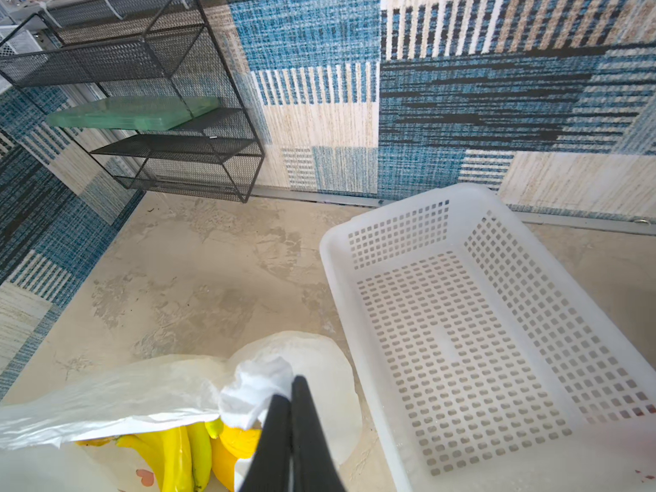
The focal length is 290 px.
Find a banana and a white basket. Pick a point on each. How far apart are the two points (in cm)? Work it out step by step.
Banana: pixel (198, 434), depth ≈ 35.8 cm
White basket: pixel (515, 397), depth ≈ 37.6 cm
Difference across the image ≈ 41.2 cm
Depth difference = 37.6 - 35.8 = 1.8 cm
Straight-line distance = √(difference across the image² + depth difference²) = √(41.2² + 1.8²) = 41.2 cm
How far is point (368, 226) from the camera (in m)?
0.469
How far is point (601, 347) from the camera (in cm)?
31.2
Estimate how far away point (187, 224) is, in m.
0.689
